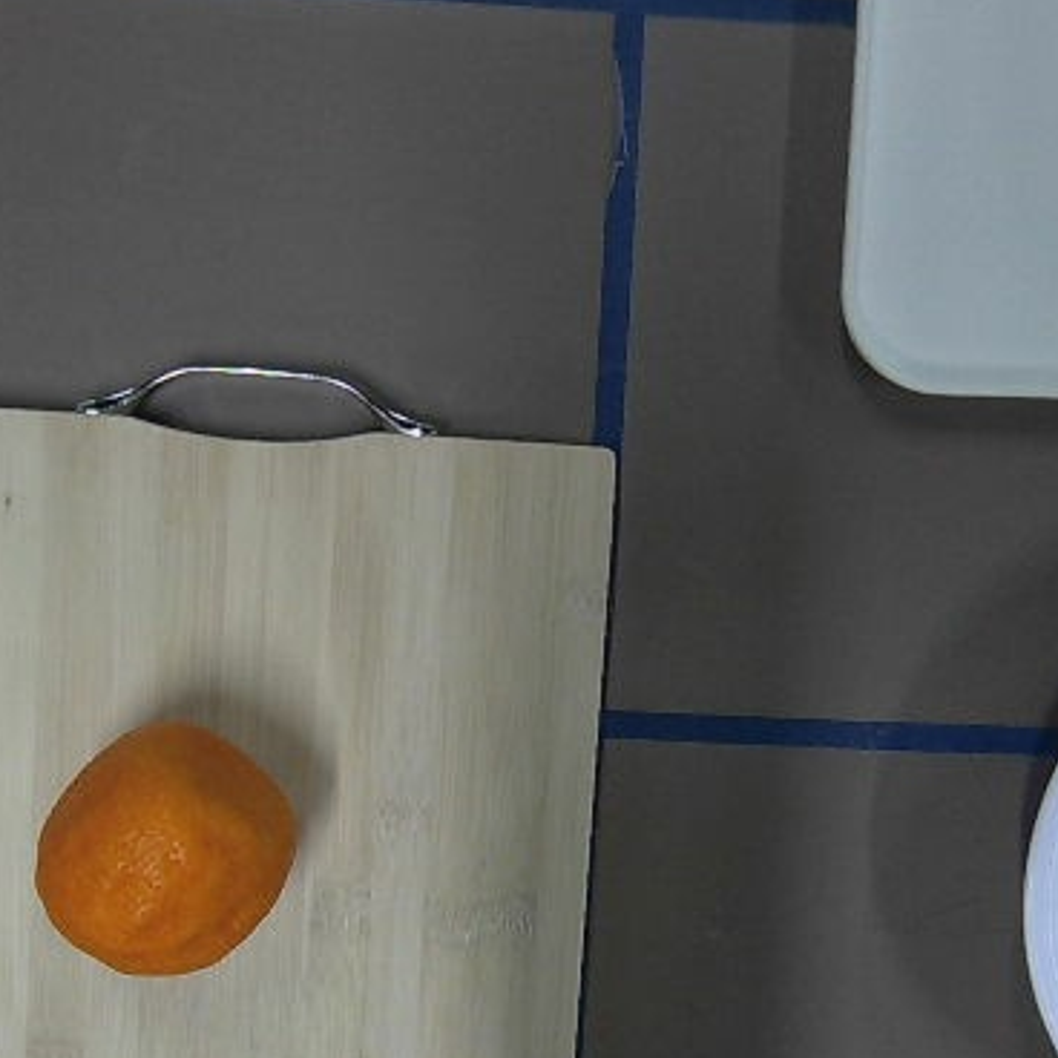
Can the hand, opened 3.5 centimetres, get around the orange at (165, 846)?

No

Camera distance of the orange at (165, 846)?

38.8 centimetres

